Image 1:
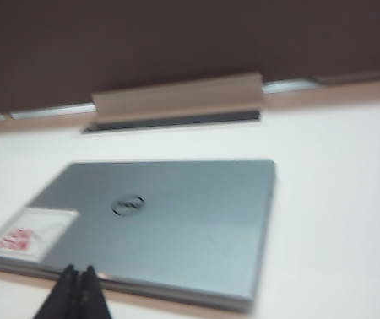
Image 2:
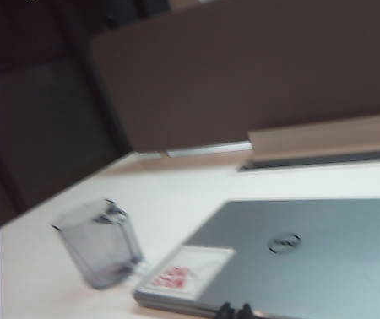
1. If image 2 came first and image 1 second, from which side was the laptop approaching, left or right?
right
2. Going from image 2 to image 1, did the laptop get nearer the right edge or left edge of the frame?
left edge
